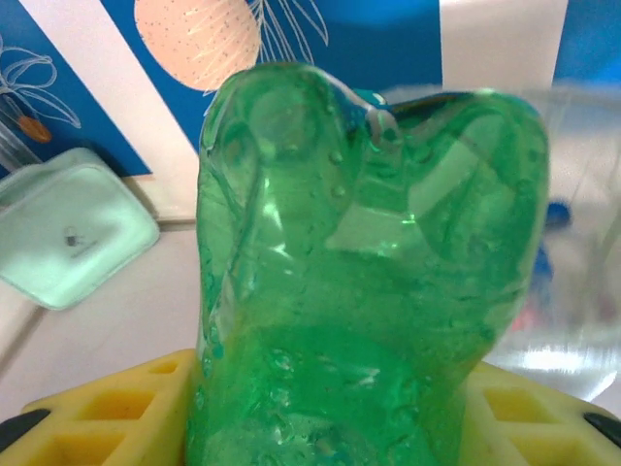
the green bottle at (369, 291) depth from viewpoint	6.6 cm
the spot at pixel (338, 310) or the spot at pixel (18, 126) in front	the spot at pixel (338, 310)
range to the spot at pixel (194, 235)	78.8 cm
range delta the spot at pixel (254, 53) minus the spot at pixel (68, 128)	-18.9 cm
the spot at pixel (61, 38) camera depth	54.9 cm
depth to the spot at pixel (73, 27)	53.1 cm
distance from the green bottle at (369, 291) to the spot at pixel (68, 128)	80.0 cm
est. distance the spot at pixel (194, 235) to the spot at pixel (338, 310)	76.2 cm
